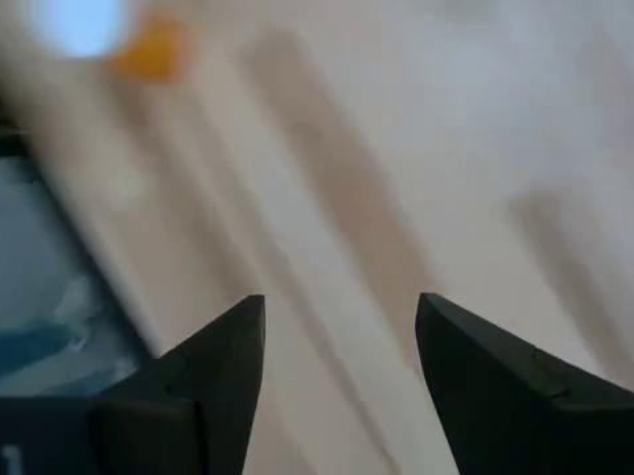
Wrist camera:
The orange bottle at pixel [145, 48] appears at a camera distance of 23.4 centimetres.
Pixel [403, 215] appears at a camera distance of 24.3 centimetres.
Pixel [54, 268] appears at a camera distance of 28.1 centimetres.
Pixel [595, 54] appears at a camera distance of 21.8 centimetres.
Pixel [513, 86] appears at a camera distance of 22.6 centimetres.
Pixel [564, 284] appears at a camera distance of 23.8 centimetres.
